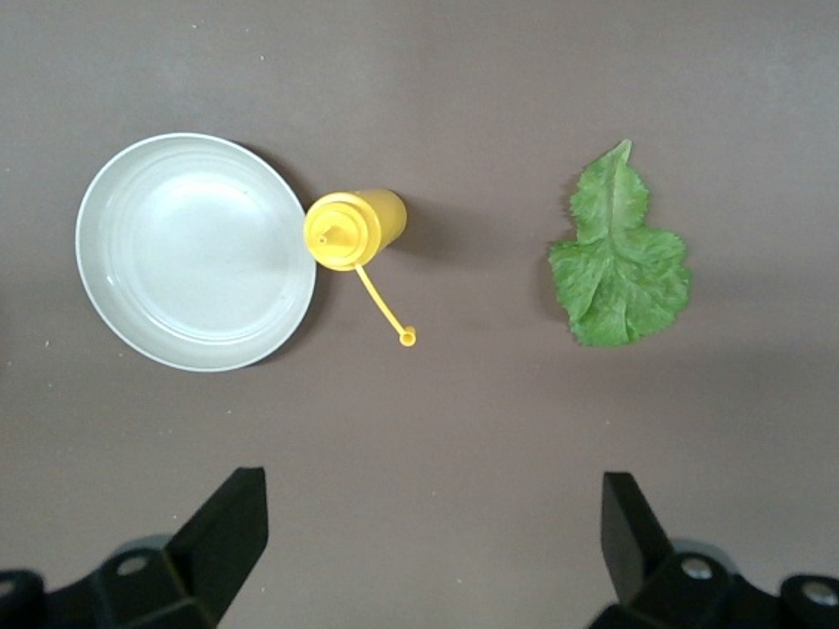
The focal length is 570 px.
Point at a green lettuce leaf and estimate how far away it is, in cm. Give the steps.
Pixel: (619, 274)
Edge pixels: (576, 189), (651, 332)
Size in pixels = sqrt((651 - 576)**2 + (332 - 189)**2) = 161 px
Real size ~ 13.9 cm
Distance from the camera = focal length * real size / size in pixels = 570 * 13.9 / 161 = 49.2 cm
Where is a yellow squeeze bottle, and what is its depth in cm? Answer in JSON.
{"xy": [349, 225], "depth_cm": 33.5}
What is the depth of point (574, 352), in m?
0.503
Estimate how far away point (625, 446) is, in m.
0.520
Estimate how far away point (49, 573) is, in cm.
55.6
